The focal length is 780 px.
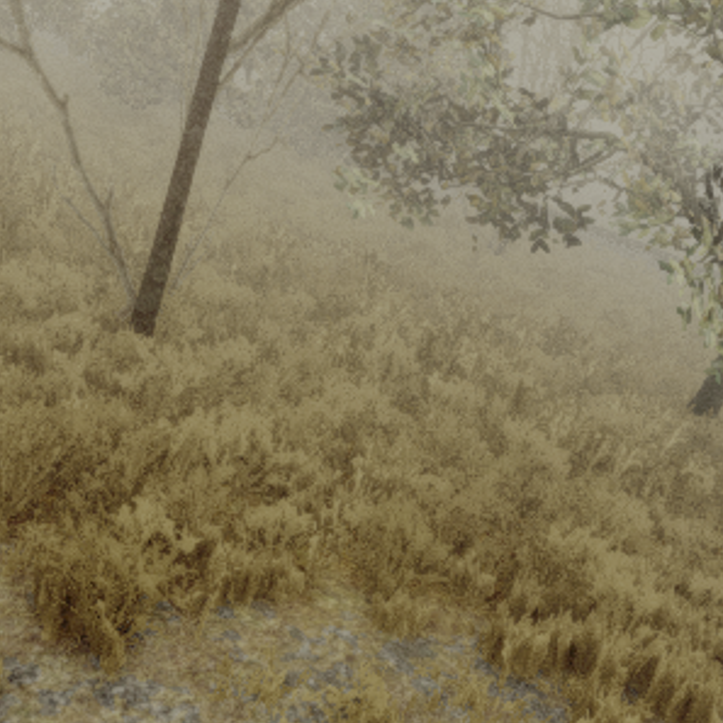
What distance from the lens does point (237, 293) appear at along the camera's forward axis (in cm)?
886

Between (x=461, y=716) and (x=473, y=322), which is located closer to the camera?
(x=461, y=716)

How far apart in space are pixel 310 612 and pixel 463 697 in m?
1.08

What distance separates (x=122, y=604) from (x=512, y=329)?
313 inches

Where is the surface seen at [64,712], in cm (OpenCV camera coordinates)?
(-127, 154, 348)

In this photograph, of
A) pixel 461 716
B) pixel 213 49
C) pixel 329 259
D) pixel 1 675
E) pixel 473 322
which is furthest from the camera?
pixel 329 259

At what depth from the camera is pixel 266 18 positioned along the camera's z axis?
20.6ft

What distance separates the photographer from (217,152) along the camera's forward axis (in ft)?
59.3

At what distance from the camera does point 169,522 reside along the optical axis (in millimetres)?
4342

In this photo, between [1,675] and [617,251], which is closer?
[1,675]

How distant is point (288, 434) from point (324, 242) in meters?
7.11

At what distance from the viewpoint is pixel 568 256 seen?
22.8 m

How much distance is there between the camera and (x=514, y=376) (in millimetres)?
8788

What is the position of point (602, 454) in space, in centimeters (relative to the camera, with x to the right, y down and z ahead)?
(241, 93, 743)

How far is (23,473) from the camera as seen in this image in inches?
185

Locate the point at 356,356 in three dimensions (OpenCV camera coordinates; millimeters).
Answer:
(-1, -17, 8872)

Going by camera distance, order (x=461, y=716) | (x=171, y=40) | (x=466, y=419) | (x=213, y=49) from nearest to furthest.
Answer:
(x=461, y=716) < (x=213, y=49) < (x=466, y=419) < (x=171, y=40)

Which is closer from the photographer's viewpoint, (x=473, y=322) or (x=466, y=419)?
(x=466, y=419)

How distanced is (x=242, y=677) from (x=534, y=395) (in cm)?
561

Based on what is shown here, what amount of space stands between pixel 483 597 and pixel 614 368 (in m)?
6.82

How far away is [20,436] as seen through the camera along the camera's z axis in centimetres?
496

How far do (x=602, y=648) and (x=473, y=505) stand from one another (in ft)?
5.24

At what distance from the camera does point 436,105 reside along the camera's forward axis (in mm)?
11212
